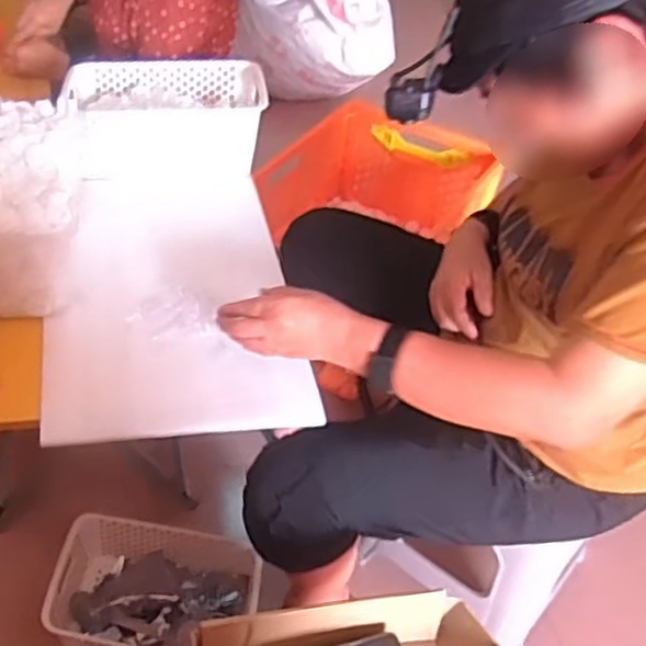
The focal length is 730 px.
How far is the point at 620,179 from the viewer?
81.2 centimetres

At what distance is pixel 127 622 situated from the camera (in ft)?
3.33

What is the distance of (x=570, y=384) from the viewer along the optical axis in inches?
28.19

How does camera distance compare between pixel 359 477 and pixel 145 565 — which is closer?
pixel 359 477

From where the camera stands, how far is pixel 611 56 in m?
0.73

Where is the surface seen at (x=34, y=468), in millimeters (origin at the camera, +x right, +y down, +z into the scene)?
(-476, 241, 1126)

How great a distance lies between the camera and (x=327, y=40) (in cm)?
219.9

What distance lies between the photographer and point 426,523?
86.2cm

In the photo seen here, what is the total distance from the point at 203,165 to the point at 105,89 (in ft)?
0.83

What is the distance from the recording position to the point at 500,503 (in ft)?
2.87

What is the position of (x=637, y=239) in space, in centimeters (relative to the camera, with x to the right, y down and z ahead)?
(25.7, -6.6, 71.5)

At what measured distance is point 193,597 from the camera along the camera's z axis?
3.492ft

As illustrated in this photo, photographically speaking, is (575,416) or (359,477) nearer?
(575,416)

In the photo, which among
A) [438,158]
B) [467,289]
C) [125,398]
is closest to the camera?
[125,398]

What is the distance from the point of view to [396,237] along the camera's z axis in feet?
3.93

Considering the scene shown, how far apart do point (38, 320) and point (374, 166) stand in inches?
45.44

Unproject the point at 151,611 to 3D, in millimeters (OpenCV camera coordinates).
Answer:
(-255, 430, 1029)

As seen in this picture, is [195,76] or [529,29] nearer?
[529,29]

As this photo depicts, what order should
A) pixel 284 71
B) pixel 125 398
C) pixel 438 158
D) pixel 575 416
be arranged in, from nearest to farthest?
pixel 575 416 < pixel 125 398 < pixel 438 158 < pixel 284 71

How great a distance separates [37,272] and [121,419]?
20.9cm

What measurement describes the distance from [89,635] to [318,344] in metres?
0.59

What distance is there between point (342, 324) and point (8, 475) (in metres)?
0.70

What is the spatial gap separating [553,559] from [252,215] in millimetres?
673
